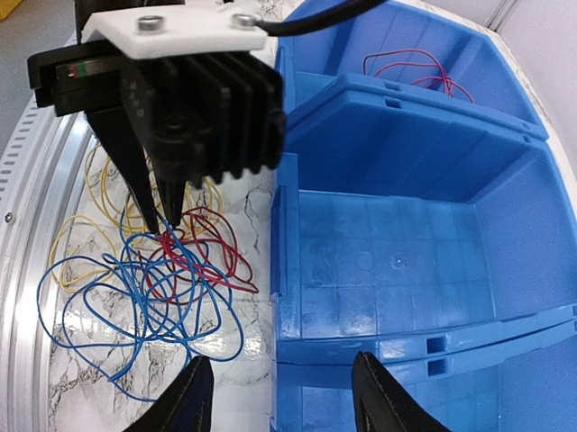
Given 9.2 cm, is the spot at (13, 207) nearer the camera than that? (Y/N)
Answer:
N
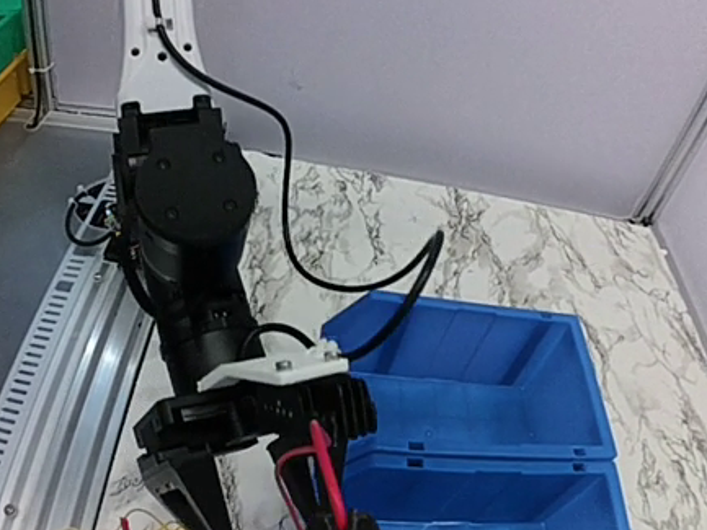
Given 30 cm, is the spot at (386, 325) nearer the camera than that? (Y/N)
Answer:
N
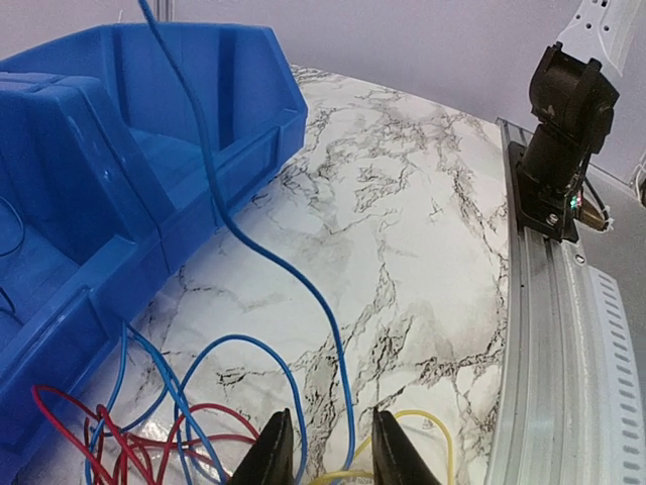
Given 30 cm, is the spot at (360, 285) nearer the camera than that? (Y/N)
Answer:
Y
